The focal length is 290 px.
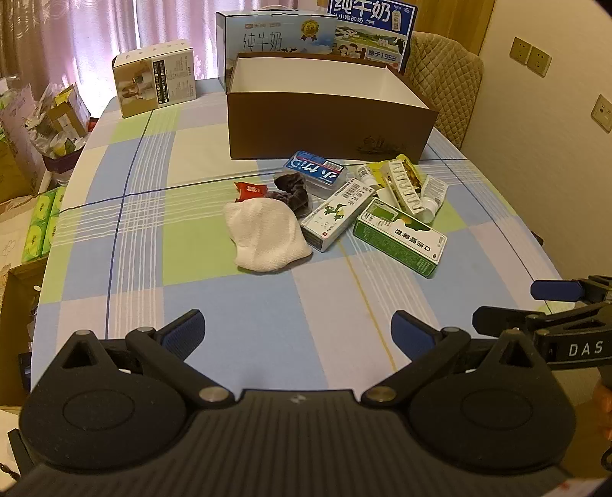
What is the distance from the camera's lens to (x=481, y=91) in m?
0.834

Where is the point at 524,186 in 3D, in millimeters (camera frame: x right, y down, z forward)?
(818, -206, 774)

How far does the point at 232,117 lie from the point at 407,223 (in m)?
0.287

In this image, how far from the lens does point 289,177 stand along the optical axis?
36.1 cm

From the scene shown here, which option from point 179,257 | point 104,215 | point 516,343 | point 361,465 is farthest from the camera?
point 104,215

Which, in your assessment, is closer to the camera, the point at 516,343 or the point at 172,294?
the point at 516,343

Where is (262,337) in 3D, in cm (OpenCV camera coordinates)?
(-3.6, 9.4, 27.2)

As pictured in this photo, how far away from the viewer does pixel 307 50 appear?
0.579m

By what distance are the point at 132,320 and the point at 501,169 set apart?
3.910 ft

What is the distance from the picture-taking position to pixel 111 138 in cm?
46.6

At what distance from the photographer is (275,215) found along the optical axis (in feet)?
1.009

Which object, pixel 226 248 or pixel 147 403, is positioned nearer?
pixel 147 403

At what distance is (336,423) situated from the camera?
0.165ft

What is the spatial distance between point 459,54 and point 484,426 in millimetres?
1105

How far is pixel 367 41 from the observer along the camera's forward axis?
59.8 centimetres

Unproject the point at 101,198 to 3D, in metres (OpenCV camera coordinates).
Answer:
(-0.310, -0.070, 0.368)

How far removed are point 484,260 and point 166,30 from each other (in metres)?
1.637

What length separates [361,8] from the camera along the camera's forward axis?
1.730 feet

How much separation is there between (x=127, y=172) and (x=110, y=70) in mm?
1277

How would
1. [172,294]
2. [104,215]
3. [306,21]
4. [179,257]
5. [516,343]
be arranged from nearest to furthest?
[516,343]
[172,294]
[179,257]
[104,215]
[306,21]

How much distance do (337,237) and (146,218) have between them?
0.261 metres

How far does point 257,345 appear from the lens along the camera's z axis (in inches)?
10.48

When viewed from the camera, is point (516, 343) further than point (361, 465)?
Yes
